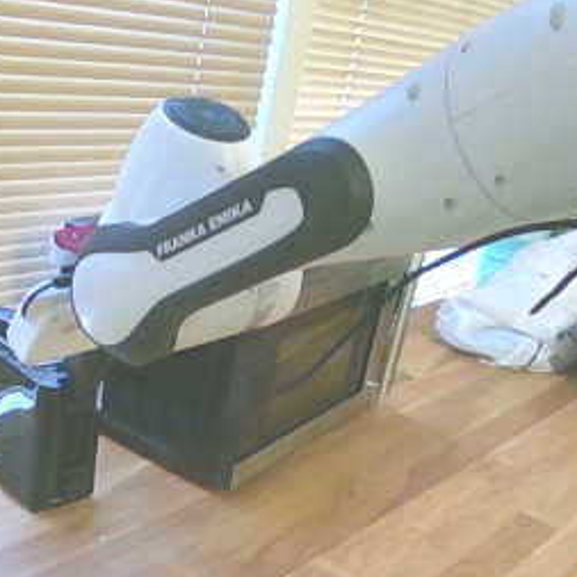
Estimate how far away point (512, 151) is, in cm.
43.8
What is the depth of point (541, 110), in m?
0.42
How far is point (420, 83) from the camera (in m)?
0.47
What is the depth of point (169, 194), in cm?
67.4
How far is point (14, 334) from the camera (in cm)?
77.3
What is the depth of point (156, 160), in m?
0.66
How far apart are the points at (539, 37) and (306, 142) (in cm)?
13.2
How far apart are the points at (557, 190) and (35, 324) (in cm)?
43.8
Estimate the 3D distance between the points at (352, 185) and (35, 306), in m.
0.34
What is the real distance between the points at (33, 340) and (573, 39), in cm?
48.0
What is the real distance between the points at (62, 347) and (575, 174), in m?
0.47
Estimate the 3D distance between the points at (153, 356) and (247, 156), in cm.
16.9
